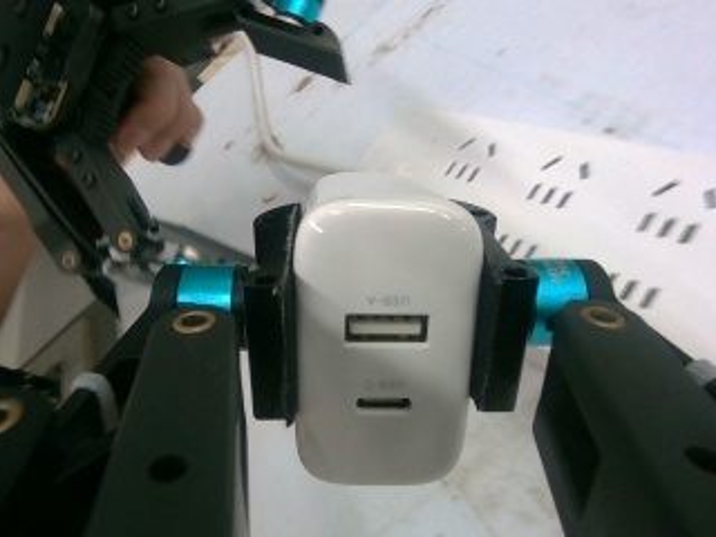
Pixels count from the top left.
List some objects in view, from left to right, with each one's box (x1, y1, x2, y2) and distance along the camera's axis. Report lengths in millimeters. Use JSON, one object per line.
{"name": "white cable", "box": [69, 371, 119, 432], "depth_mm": 83}
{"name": "white cable", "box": [233, 31, 360, 175], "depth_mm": 362}

